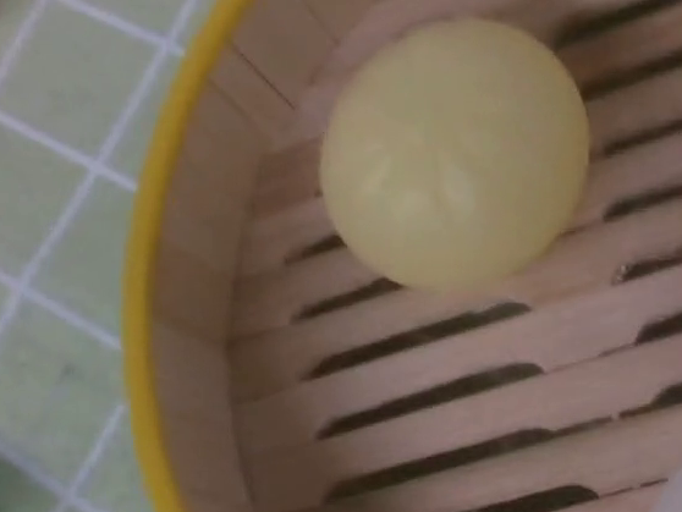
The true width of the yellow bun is 5.5 cm.
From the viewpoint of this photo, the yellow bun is 21.0 cm away.
